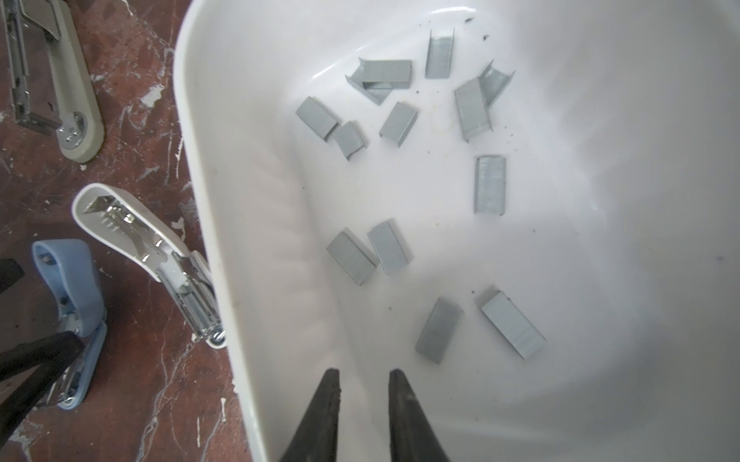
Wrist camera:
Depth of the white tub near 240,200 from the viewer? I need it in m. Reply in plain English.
In camera coordinates, the white tub near 240,200 has a depth of 0.107 m.
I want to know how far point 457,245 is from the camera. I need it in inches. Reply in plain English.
The depth of point 457,245 is 5.2 in.
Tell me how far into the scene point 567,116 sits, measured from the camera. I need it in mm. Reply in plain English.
The range from the camera to point 567,116 is 121 mm.
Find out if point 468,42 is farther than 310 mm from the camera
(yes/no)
no
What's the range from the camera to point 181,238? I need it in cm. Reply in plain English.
Looking through the camera, point 181,238 is about 17.6 cm away.
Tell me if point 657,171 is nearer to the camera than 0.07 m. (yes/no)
no
